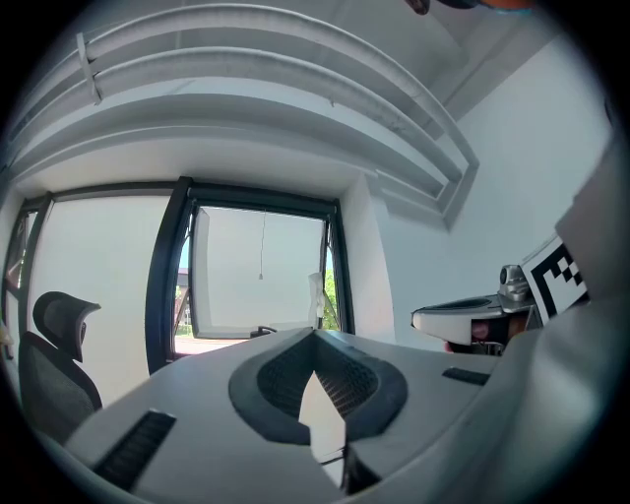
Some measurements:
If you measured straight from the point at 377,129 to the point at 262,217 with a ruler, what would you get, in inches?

33.3 inches

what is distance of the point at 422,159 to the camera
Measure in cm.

84.7 centimeters

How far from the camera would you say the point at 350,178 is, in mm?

772 millimeters

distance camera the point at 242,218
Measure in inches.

31.9 inches

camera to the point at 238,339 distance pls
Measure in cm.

77.2 centimeters

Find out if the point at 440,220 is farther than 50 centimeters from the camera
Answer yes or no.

yes

